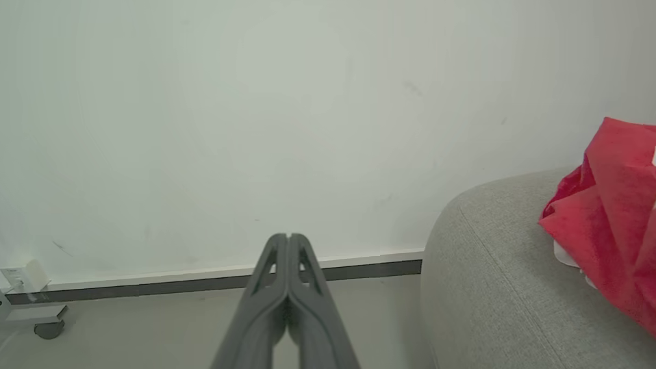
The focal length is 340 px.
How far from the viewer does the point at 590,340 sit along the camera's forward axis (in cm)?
23.3

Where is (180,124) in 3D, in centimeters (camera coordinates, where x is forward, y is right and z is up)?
(65.7, -29.5, 12.1)

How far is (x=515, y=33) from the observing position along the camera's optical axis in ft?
1.944

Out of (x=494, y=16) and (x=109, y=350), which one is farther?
(x=109, y=350)

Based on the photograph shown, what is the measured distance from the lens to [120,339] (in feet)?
2.336

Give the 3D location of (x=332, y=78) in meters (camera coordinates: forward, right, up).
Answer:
(0.623, 0.006, 0.187)

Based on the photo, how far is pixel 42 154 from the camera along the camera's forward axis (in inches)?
26.89

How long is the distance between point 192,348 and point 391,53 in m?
0.708

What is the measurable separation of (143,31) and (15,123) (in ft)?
1.229

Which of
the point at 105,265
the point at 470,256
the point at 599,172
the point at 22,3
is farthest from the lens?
the point at 105,265

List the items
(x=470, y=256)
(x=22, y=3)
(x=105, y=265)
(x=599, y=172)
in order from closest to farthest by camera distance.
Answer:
1. (x=599, y=172)
2. (x=470, y=256)
3. (x=22, y=3)
4. (x=105, y=265)

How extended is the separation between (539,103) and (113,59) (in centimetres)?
77.6

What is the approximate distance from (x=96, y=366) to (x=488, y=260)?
80.9cm

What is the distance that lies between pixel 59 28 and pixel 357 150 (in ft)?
1.959

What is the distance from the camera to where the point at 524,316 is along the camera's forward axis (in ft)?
0.910

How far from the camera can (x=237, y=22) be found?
23.11 inches

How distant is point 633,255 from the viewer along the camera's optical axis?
0.214 metres

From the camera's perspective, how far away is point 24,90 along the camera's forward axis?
2.065 feet

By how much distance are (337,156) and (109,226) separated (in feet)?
1.887

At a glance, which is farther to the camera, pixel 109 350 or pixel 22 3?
pixel 109 350

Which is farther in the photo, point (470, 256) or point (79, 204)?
point (79, 204)

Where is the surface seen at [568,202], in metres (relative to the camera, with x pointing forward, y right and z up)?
(0.295, 0.198, -0.016)

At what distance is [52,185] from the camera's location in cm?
71.4
